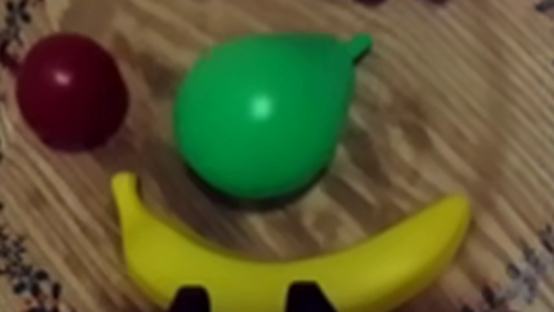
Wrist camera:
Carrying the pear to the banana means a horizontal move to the right in the frame.
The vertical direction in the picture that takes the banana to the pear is up.
